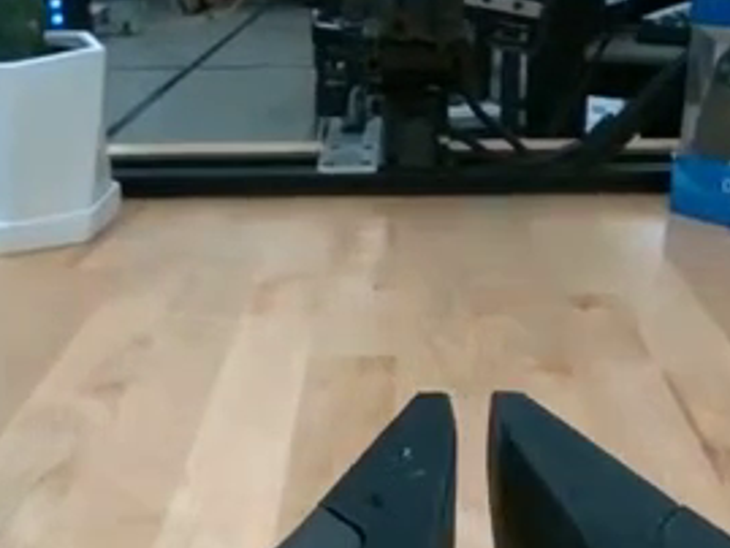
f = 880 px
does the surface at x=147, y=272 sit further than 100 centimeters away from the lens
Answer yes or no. no
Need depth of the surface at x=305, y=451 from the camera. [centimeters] 39.7 centimeters
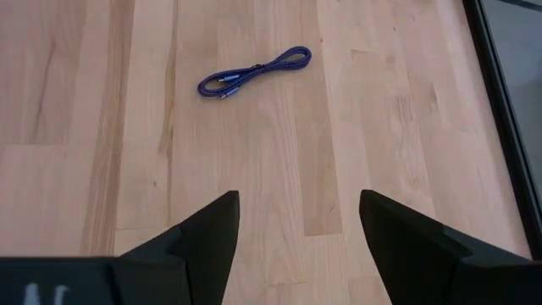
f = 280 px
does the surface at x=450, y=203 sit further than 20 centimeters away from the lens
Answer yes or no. yes
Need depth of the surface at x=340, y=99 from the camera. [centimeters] 35.9 centimeters
